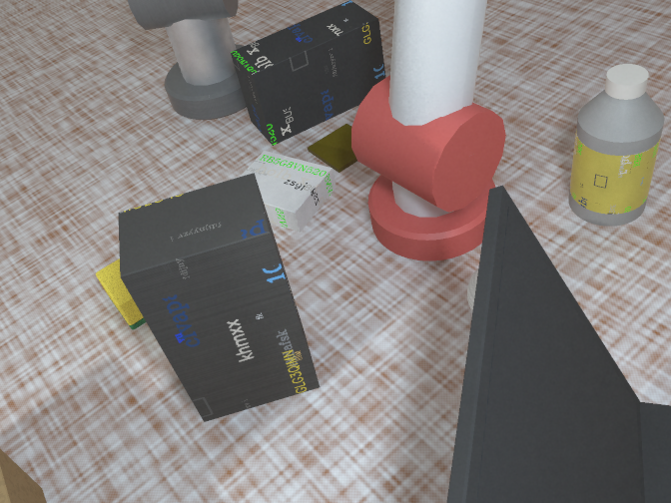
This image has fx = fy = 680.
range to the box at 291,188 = 69 centimetres
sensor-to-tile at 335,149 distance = 75 centimetres
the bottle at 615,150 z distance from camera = 56 centimetres
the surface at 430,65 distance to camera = 52 centimetres
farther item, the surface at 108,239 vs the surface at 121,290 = the surface at 108,239
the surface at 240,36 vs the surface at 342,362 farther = the surface at 240,36
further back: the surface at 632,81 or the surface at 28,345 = the surface at 28,345
